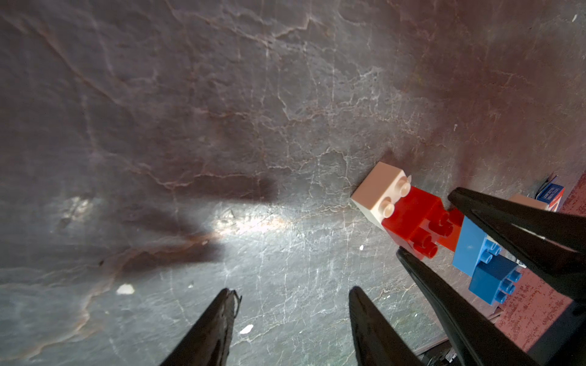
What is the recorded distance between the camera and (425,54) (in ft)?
0.426

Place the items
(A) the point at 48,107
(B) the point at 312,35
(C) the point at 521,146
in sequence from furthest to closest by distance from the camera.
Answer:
(C) the point at 521,146, (B) the point at 312,35, (A) the point at 48,107

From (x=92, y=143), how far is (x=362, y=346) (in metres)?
0.123

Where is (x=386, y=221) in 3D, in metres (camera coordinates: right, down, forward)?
(0.062, 0.024, 0.134)

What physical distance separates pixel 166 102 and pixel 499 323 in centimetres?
90.3

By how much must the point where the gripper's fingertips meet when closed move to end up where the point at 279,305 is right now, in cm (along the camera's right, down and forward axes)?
(-0.8, 3.1, 5.1)

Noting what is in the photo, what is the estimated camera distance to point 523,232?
0.122m

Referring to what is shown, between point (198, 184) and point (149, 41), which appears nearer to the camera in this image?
point (149, 41)

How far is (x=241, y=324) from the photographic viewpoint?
5.32 inches

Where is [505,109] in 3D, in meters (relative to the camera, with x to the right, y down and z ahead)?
(0.210, -0.067, 0.201)

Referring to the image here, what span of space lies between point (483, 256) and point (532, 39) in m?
0.186

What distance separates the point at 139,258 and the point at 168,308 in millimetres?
33

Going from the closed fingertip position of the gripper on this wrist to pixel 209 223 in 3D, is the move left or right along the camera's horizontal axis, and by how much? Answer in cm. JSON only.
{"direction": "left", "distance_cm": 4.0}

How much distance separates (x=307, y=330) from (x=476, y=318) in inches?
4.82

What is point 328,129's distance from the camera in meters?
0.116

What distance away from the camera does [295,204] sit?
0.403 feet

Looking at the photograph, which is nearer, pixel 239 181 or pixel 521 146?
pixel 239 181

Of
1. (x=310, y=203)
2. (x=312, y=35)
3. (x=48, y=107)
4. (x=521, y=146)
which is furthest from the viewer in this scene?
(x=521, y=146)

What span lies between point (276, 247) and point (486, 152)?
0.238 metres

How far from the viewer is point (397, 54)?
120 mm

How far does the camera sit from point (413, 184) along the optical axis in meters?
0.172

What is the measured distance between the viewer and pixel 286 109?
3.97 inches

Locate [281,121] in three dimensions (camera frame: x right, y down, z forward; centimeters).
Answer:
(-0.5, -2.8, 10.2)

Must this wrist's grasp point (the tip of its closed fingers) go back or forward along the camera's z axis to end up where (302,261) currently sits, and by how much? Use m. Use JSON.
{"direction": "forward", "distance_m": 0.046}

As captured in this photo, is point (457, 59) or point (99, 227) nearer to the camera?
point (99, 227)

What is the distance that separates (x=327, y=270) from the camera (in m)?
0.158

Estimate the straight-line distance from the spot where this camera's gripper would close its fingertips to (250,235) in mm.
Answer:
38
